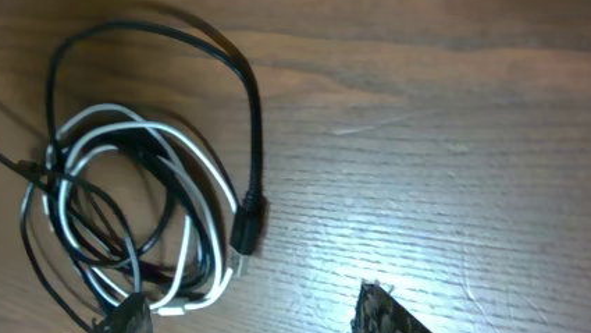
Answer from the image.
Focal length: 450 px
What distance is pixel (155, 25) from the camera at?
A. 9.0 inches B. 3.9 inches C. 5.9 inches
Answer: A
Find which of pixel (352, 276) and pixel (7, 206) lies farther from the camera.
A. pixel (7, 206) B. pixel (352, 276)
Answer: A
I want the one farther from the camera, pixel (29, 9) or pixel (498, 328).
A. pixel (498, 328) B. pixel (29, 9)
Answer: B
